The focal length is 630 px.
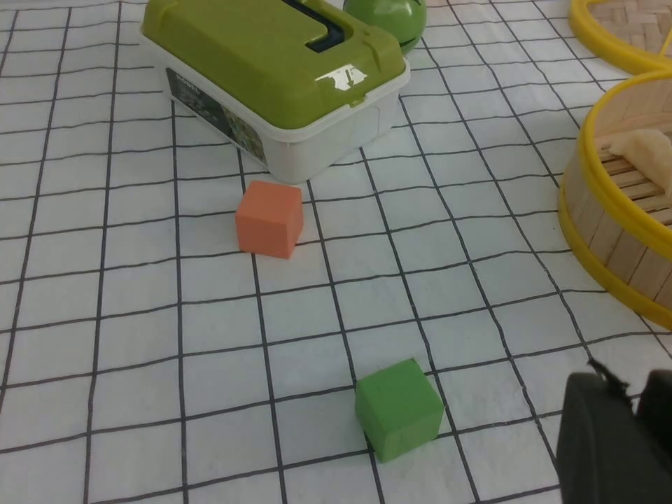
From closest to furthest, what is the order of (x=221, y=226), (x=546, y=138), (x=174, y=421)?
(x=174, y=421)
(x=221, y=226)
(x=546, y=138)

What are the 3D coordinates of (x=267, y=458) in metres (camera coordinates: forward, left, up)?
(0.336, 0.036, -0.109)

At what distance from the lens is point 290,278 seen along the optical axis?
0.42m

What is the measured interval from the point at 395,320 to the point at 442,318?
0.099ft

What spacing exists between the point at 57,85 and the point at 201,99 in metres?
0.15

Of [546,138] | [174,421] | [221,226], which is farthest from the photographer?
[546,138]

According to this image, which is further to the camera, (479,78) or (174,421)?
(479,78)

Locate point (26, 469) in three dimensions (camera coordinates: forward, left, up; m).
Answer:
(0.332, 0.156, -0.110)

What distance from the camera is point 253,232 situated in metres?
0.42

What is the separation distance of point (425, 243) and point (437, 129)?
13.7 cm

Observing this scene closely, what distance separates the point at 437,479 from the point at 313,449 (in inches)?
2.64

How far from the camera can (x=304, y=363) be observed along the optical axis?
37.5cm

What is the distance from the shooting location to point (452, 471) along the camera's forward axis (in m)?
0.33

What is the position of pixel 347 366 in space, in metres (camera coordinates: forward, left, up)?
(0.374, -0.007, -0.068)

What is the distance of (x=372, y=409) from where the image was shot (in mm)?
318

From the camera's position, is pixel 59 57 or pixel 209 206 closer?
pixel 209 206

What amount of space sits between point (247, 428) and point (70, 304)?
0.14 meters

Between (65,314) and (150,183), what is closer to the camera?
(65,314)

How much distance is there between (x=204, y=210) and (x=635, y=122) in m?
0.34

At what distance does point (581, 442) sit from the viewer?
0.323ft

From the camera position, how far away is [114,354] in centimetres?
37.9

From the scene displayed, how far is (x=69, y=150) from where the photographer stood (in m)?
0.50

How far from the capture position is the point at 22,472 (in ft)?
1.08
